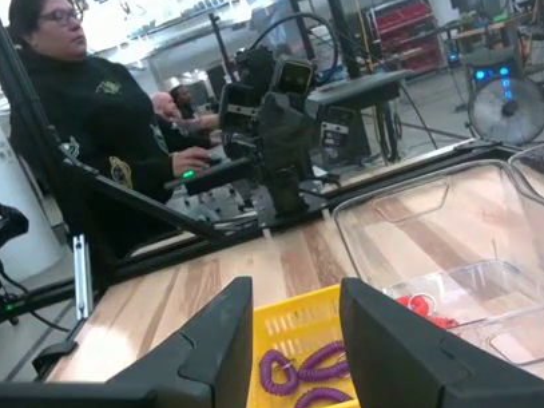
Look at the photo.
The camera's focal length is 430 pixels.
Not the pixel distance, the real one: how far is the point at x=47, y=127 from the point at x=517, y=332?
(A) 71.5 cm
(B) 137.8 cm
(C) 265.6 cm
(A) 71.5 cm
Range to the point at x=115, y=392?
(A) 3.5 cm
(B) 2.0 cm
(A) 3.5 cm
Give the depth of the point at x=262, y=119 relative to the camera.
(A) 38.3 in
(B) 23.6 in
(B) 23.6 in
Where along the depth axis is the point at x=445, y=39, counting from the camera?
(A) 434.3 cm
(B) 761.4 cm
(A) 434.3 cm
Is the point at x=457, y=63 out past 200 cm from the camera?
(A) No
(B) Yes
(B) Yes
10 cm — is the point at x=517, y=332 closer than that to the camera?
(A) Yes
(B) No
(B) No
